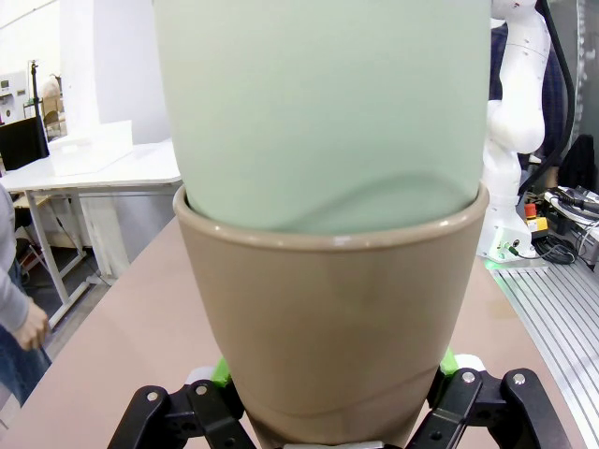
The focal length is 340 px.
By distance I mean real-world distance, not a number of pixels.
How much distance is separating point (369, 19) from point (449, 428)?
0.091 meters

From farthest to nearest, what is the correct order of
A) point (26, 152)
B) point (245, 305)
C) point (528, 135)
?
1. point (26, 152)
2. point (528, 135)
3. point (245, 305)

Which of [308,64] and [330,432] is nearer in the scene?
[308,64]

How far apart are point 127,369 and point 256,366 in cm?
33.2

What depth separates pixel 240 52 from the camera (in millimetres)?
51

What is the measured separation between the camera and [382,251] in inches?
2.39

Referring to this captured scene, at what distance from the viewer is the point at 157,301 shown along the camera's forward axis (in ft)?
1.461

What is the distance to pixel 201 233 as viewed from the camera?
0.068 m

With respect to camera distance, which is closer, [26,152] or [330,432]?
[330,432]

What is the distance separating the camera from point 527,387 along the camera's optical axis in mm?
76

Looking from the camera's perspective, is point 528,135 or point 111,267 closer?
point 528,135

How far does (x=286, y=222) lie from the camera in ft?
0.210

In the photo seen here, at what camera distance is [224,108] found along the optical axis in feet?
0.188

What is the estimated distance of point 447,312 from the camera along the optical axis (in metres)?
0.079

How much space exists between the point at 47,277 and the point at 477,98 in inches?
104.26

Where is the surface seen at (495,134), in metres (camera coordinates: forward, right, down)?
(0.694, 0.462, -0.228)

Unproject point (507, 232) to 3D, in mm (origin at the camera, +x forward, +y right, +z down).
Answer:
(767, 535, 6)

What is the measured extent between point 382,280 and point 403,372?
1.36 inches

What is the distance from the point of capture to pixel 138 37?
186.7 cm

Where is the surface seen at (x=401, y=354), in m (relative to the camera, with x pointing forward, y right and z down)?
(0.077, 0.025, 0.030)

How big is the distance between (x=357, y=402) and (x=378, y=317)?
31 millimetres

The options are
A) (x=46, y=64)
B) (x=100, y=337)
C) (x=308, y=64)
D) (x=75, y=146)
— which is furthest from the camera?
(x=46, y=64)

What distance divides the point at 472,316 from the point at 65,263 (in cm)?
268.7
